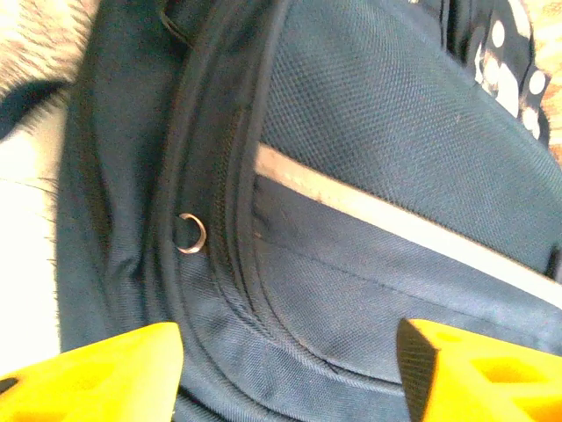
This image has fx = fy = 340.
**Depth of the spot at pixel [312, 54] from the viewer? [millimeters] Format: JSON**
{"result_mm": 115}

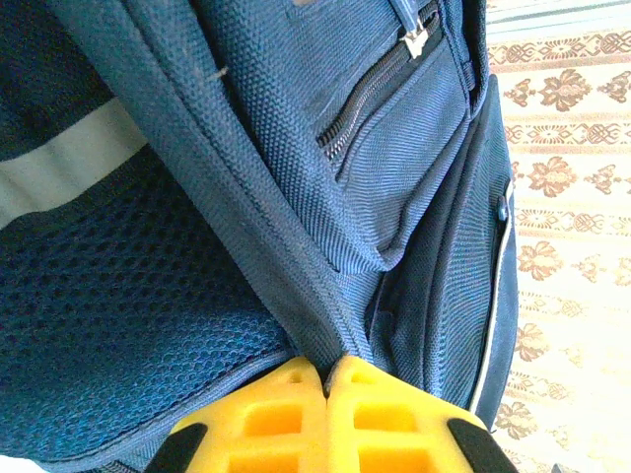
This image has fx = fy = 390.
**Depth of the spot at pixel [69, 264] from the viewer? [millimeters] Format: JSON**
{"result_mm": 83}

